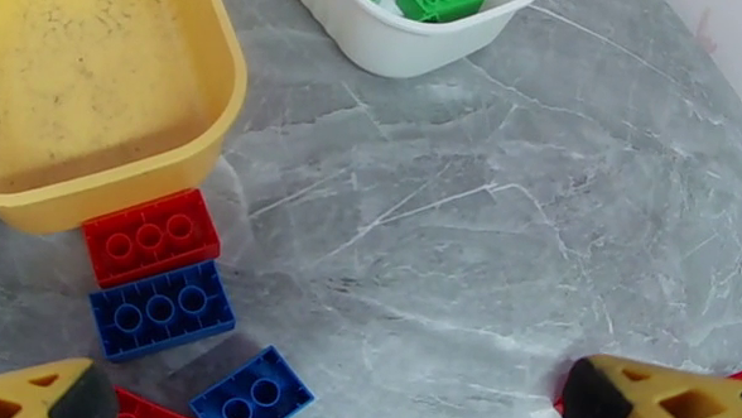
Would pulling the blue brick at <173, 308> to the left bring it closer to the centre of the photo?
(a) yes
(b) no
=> (b)
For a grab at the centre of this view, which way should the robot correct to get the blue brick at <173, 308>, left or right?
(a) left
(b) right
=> (a)
